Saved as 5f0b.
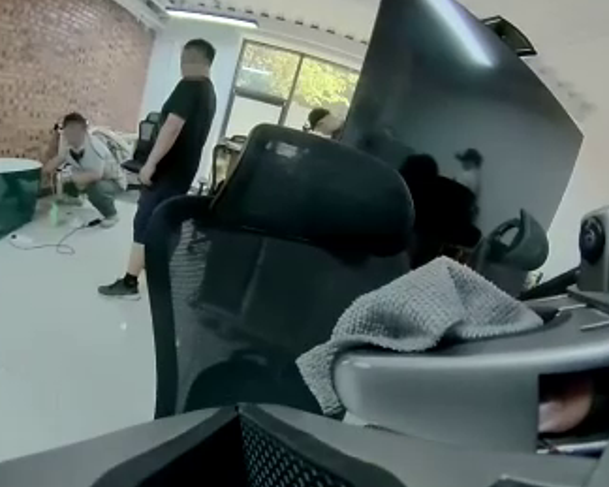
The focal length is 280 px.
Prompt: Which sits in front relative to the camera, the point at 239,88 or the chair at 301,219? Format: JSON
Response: {"result": "chair at 301,219"}

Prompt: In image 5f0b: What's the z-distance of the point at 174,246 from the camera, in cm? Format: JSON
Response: {"result_cm": 38}

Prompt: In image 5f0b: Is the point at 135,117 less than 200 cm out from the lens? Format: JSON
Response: {"result": false}

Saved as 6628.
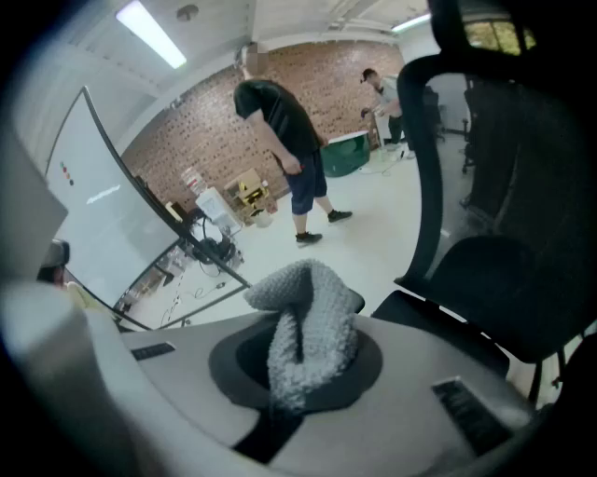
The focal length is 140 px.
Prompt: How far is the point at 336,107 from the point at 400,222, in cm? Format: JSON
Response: {"result_cm": 239}

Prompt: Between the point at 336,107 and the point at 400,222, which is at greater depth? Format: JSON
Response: {"result": "point at 336,107"}

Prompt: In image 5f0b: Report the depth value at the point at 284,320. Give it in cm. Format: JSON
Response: {"result_cm": 46}

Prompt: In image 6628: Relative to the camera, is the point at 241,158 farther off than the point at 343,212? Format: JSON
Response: {"result": true}

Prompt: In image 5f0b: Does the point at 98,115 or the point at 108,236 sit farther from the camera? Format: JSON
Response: {"result": "point at 98,115"}

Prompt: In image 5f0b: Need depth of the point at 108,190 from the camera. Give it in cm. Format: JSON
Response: {"result_cm": 212}

